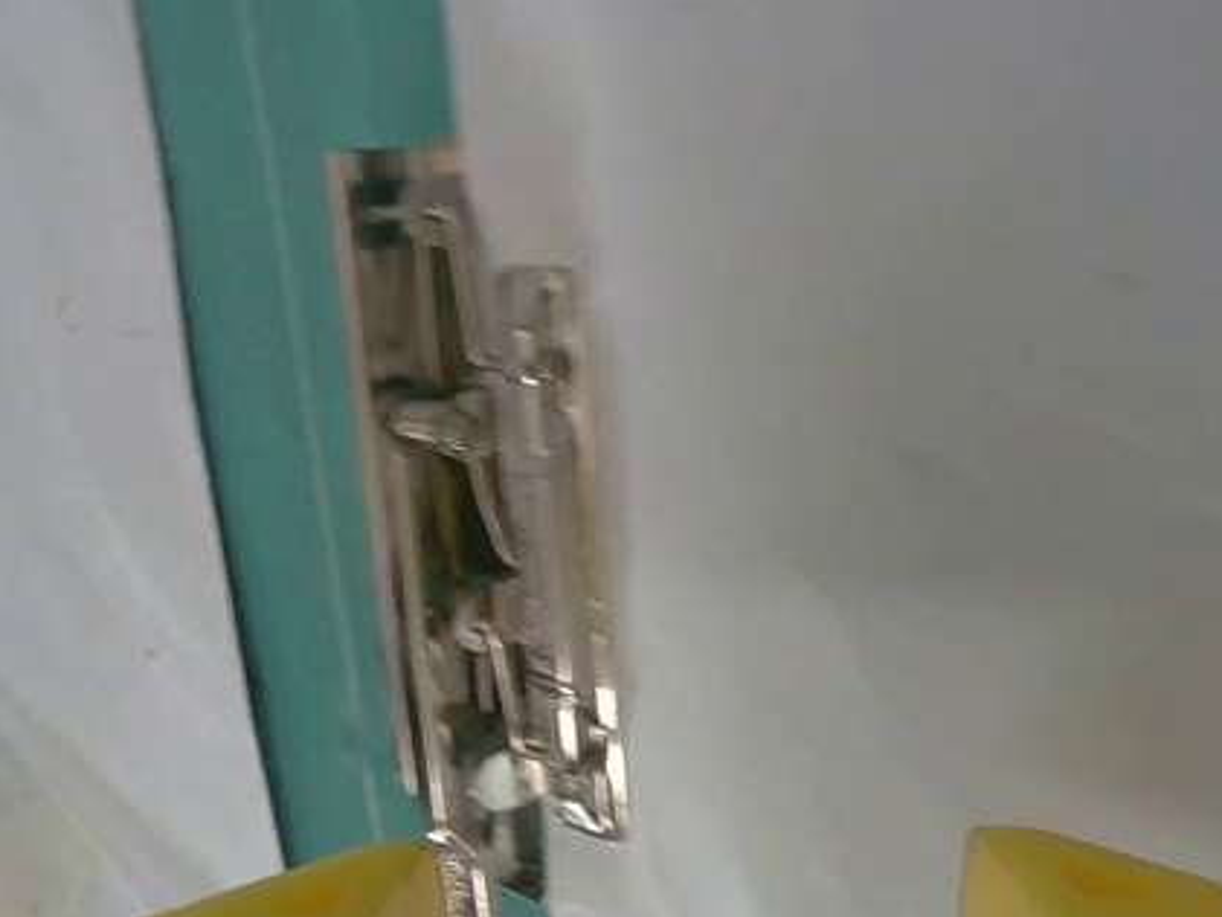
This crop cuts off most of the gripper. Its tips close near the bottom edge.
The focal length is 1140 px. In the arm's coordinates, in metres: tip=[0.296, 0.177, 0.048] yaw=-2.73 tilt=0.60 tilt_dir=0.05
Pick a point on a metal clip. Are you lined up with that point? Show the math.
Metal clip: at (465, 355)
Going straight down, the gripper lands at: (865, 733)
Error right in the image ≈ -0.050 m
Error up in the image ≈ 0.038 m
Image right, in the arm's axes = (cos(yaw), sin(yaw)) = (cos(-2.73), sin(-2.73)) = (-0.916, -0.400)
Image up, in the arm's axes = (-sin(yaw), cos(yaw)) = (0.400, -0.916)
Move = error right × image right + error up × image up = -0.050 × (-0.916, -0.400) + 0.038 × (0.400, -0.916) = (0.061, -0.015) m
New position = tip + move = (0.296, 0.177) + (0.061, -0.015) = (0.357, 0.162) m
Distance to move = √(0.061² + (-0.015)²) = 0.063 m
Lined up (within 0.02 m)? 0.063 ≥ 0.02, so no
